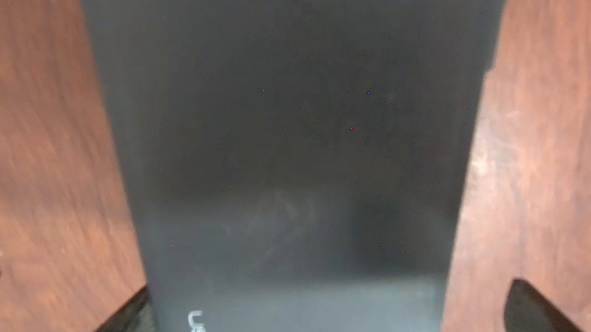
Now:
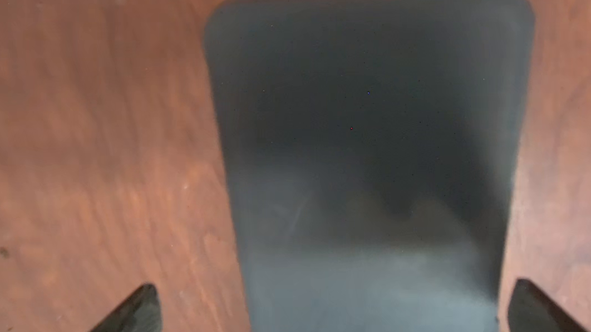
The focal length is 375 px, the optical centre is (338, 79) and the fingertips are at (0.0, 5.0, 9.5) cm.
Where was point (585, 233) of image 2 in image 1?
out of view
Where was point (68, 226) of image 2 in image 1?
[74, 243]
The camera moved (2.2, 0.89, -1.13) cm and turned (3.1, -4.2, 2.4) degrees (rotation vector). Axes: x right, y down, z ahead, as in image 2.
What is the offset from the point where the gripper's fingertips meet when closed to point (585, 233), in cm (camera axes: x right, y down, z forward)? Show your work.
In image 1: out of view, so can't triangulate
Depth by eye ≈ 12.5 cm
Right of the camera ≈ 8.3 cm
Down from the camera ≈ 4.8 cm
From the fingertips = (right, down, depth) - fingertips = (8.3, 4.8, 12.5) - (0.0, 5.0, 9.5) = (8.3, -0.2, 3.0) cm
Between the fingers? no
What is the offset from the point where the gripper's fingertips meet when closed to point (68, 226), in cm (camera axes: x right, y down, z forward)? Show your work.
In image 1: (74, 243)
Lens distortion: small
With the camera's turn undone = (74, 243) rotated by (-3.1, 4.2, -2.4) degrees = (114, 270)
Disparity in x = 114 - 68 = 46 px
Pixels from centre = 114 - 338 = -224 px
Depth = (focal length · move right - pixels from centre · move ahead) / disparity = (375 · 2.2 - (-224) · (-1.13)) / 46 = (825 - 253.12) / 46 = 571.88 / 46 = 12.4 cm
Right of the camera ≈ -8.9 cm
Down from the camera ≈ 4.5 cm
From the fingertips = (right, down, depth) - fingertips = (-8.9, 4.5, 12.4) - (0.0, 5.0, 9.5) = (-8.9, -0.5, 2.9) cm
Between the fingers? no
